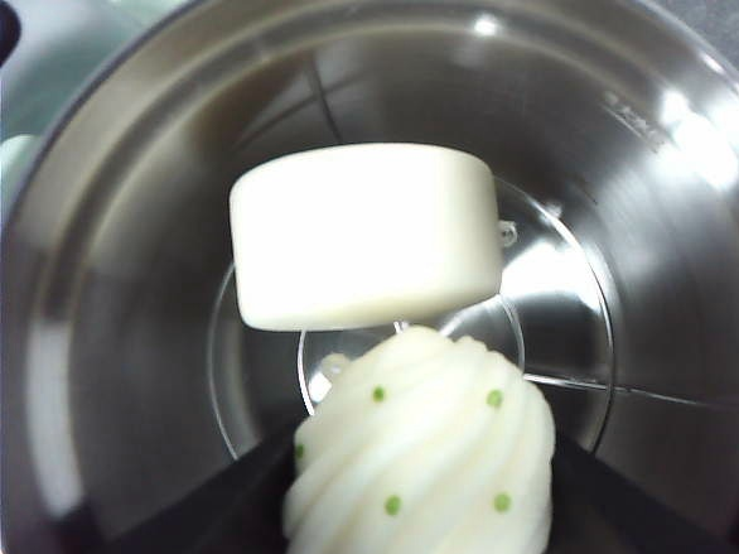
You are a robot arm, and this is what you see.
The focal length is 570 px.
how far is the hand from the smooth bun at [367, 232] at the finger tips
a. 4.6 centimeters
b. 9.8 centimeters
a. 4.6 centimeters
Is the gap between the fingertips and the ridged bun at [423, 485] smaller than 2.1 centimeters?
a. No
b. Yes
a. No
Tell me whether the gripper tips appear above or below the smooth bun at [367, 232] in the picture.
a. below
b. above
a. below
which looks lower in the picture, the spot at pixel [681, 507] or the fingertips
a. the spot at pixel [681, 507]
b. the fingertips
a. the spot at pixel [681, 507]
